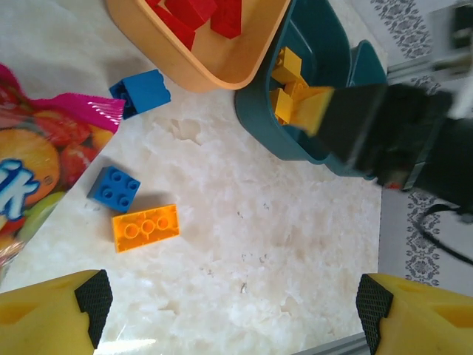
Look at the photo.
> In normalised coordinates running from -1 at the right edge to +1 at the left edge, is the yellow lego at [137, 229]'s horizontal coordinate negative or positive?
Positive.
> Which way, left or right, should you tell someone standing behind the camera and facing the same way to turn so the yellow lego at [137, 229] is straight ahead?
Left.
